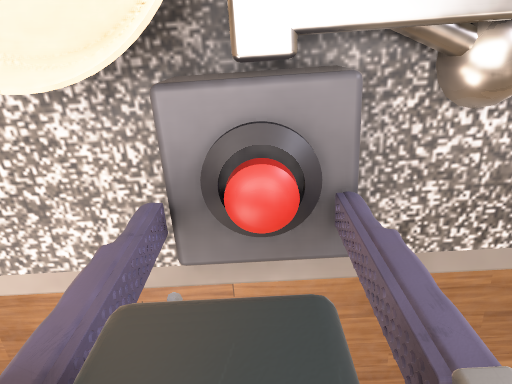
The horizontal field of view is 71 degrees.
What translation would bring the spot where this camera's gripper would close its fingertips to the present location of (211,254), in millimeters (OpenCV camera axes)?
(-19, 21, 9)

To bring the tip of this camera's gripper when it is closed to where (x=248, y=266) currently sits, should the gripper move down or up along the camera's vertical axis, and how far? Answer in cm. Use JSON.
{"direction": "down", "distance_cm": 3.8}

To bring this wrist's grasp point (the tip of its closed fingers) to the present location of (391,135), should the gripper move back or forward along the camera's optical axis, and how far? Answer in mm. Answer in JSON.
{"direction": "forward", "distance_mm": 28}

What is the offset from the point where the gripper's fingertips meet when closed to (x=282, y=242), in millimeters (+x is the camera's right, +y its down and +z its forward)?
(16, 15, 6)

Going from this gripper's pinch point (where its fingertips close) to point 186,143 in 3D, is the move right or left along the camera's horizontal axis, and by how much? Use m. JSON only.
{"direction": "left", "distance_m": 0.027}

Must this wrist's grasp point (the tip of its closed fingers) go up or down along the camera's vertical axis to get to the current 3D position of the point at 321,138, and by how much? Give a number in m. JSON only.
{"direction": "up", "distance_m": 0.033}

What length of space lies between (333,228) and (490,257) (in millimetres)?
126

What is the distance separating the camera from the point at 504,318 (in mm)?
1379

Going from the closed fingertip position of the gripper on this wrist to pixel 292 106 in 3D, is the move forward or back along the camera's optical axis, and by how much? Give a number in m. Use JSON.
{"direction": "back", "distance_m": 0.019}

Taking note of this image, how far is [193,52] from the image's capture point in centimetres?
18.1

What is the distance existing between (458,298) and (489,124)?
4.542 ft

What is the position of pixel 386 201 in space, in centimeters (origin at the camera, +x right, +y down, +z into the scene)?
(7.7, 0.6, 21.2)

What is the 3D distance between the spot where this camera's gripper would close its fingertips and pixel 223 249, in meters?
0.02

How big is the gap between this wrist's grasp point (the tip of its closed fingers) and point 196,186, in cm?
2.8

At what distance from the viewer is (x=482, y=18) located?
15.4cm

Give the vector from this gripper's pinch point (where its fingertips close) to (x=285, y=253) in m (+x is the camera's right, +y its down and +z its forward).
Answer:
(0.017, 0.020, 0.008)

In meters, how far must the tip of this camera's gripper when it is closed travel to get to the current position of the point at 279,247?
0.02

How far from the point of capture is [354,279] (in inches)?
51.69

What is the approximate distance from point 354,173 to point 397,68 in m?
0.07

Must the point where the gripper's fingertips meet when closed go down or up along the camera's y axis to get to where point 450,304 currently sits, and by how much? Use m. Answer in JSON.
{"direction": "down", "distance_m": 0.019}
